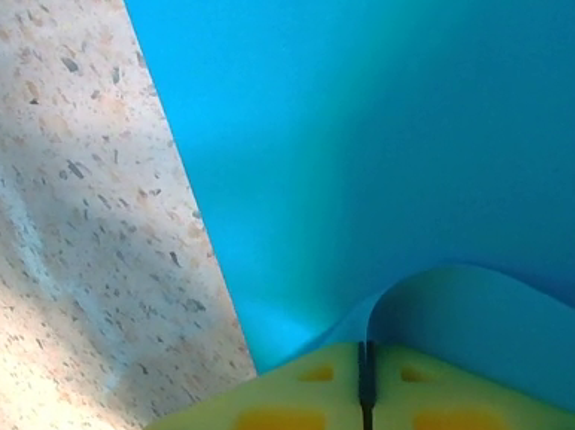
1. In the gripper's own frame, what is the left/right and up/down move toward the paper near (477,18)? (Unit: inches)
0.4 inches right, 2.3 inches up
